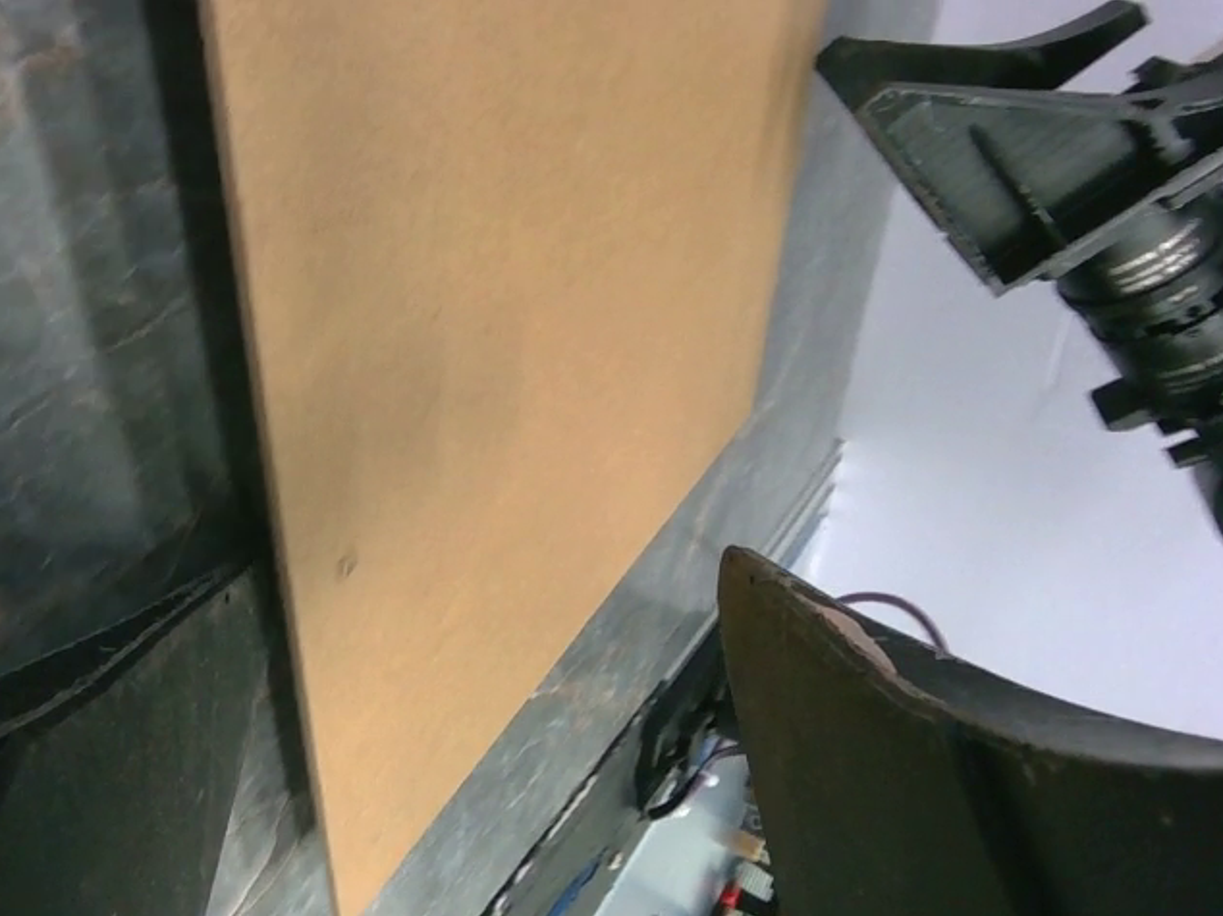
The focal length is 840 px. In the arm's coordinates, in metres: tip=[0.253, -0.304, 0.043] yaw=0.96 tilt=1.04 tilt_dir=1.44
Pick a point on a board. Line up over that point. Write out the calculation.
Board: at (508, 161)
Where the gripper would land: (383, 528)
Offset right in the image ≈ 0.046 m
Offset up in the image ≈ 0.063 m
Image right, in the arm's axes = (cos(yaw), sin(yaw)) = (cos(0.96), sin(0.96)) = (0.574, 0.819)
Image up, in the arm's axes = (-sin(yaw), cos(yaw)) = (-0.819, 0.574)
Move = offset right * image right + offset up * image up = 0.046 * (0.574, 0.819) + 0.063 * (-0.819, 0.574) = (-0.025, 0.074) m
Goal = tip + move = (0.253, -0.304) + (-0.025, 0.074) = (0.228, -0.230) m
Length of the move = sqrt((-0.025)^2 + 0.074^2) = 0.078 m
Lined up to begin with (within 0.02 m)? 0.078 >= 0.02, so no
